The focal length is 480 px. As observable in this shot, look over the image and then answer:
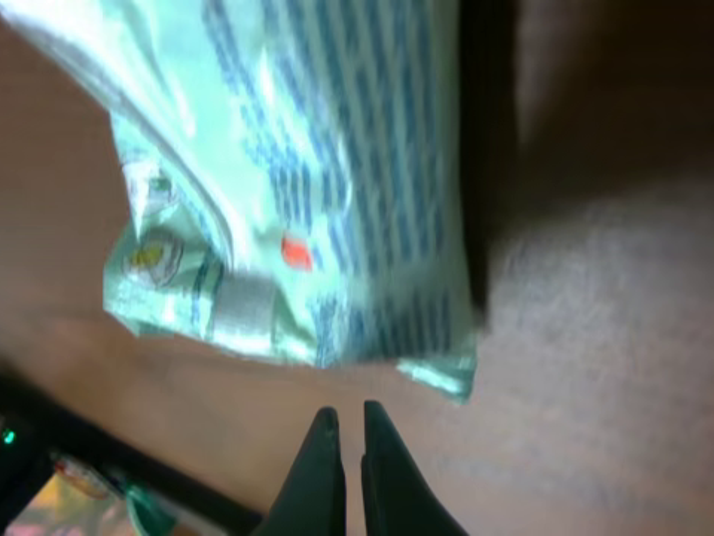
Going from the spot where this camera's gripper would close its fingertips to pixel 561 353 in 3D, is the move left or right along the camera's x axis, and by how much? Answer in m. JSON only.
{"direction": "right", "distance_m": 0.045}

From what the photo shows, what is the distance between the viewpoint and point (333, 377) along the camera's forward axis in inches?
5.79

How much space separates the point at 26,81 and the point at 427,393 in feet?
0.422

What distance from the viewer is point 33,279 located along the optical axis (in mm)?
210

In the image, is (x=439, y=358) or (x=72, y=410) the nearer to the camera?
(x=439, y=358)

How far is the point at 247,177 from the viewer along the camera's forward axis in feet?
0.205

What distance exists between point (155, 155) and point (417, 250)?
0.142 ft

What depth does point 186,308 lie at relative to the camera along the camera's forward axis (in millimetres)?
84

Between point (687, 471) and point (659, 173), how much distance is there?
7.4 cm

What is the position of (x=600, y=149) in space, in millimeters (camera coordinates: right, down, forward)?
(34, -16, 68)

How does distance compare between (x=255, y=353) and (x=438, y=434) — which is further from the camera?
(x=438, y=434)

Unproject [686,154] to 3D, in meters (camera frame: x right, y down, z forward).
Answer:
(0.043, -0.015, 0.064)

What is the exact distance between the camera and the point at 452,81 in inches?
2.38

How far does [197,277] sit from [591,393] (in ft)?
0.271

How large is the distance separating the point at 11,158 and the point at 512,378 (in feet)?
0.516

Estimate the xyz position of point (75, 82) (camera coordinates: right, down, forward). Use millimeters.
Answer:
(-64, -42, 106)

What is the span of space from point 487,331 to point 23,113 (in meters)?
0.131

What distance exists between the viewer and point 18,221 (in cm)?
17.4

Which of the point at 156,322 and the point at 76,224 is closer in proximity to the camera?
the point at 156,322

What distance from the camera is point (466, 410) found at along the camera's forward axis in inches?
4.99

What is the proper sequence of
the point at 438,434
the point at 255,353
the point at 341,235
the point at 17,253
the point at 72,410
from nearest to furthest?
the point at 341,235
the point at 255,353
the point at 438,434
the point at 17,253
the point at 72,410

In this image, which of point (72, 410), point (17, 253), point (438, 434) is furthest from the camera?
point (72, 410)

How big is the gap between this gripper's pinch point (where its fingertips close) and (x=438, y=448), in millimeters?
64

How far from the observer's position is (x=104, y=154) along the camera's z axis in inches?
4.72

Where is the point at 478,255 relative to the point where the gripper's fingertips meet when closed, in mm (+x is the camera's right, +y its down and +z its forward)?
(27, -37, -5)

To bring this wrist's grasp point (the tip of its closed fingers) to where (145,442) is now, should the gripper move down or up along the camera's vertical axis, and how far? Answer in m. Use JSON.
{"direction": "down", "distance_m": 0.092}

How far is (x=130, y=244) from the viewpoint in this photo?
86 millimetres
